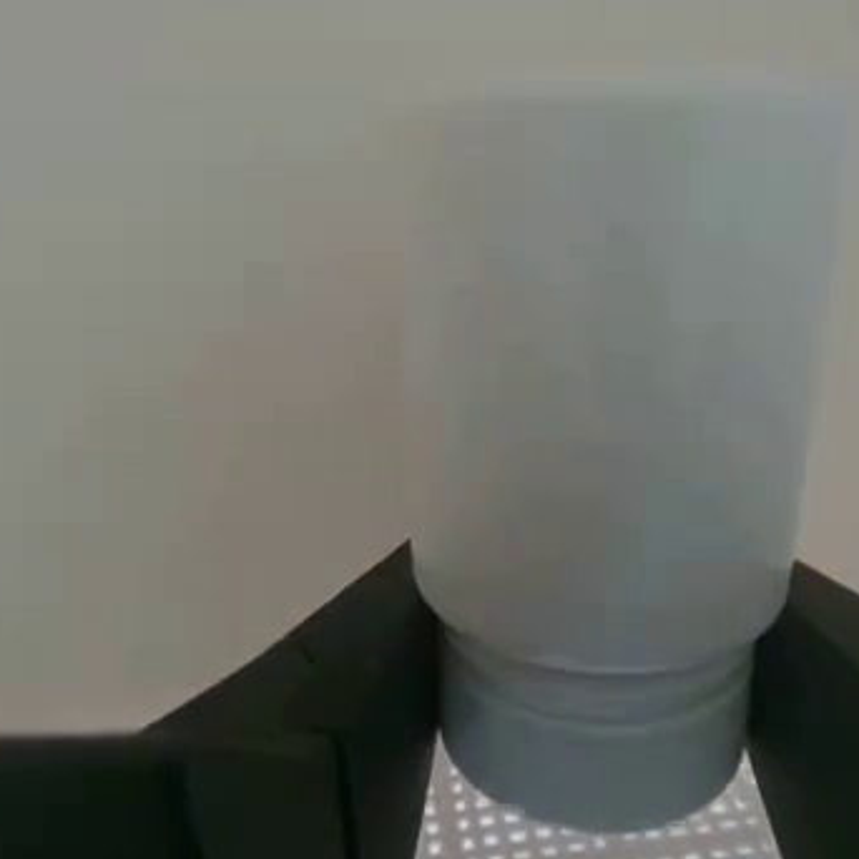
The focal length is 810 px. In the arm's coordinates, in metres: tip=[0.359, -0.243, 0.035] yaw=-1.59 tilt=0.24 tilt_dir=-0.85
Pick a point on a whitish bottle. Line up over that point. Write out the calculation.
Whitish bottle: at (616, 378)
Spot straight below the gripper: (561, 585)
Offset right in the picture ≈ -0.005 m (measured in the arm's xy plane; from this camera angle, the point appears right of the landing spot)
Offset up in the picture ≈ 0.031 m
Picture right, in the arm's axes = (cos(yaw), sin(yaw)) = (cos(-1.59), sin(-1.59)) = (-0.019, -1.000)
Picture up, in the arm's axes = (-sin(yaw), cos(yaw)) = (1.000, -0.019)
Move = offset right * picture right + offset up * picture up = -0.005 * (-0.019, -1.000) + 0.031 * (1.000, -0.019) = (0.031, 0.004) m
New position = tip + move = (0.359, -0.243) + (0.031, 0.004) = (0.390, -0.239) m
Distance to move = sqrt(0.031^2 + 0.004^2) = 0.031 m
Already lined up (within 0.02 m)? 0.031 >= 0.02, so no
